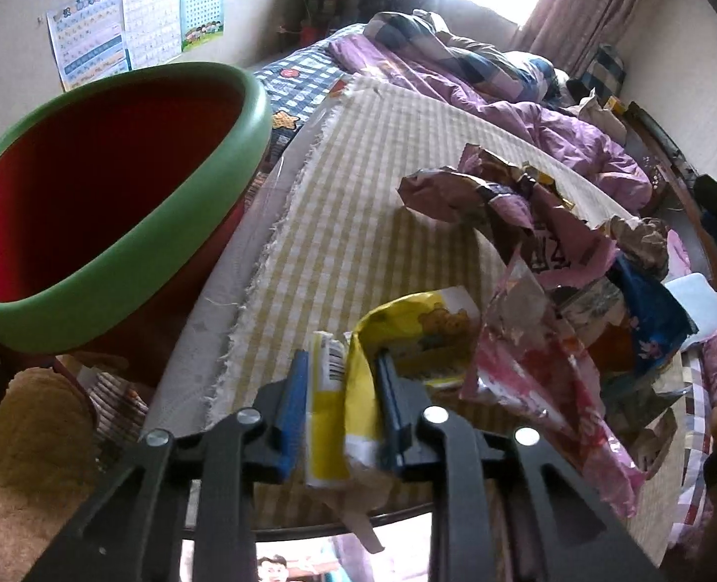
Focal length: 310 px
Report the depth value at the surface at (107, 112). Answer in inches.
6.4
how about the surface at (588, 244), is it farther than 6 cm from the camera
yes
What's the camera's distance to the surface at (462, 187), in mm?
162
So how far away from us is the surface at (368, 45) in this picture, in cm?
107.9
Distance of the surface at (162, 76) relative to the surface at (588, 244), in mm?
336
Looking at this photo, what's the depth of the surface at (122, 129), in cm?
18.3
